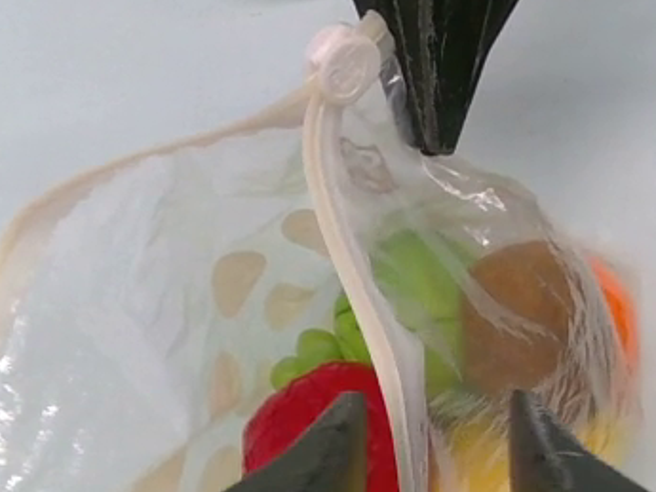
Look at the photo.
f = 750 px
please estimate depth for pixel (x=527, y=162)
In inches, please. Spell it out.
Fifteen inches.
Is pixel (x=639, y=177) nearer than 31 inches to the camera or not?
Yep.
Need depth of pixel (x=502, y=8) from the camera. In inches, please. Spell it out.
Eight inches.
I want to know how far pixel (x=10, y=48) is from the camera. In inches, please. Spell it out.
Twenty-four inches.
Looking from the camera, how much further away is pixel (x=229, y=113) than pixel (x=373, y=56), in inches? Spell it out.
Twelve inches.
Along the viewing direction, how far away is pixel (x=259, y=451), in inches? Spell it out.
Ten inches.
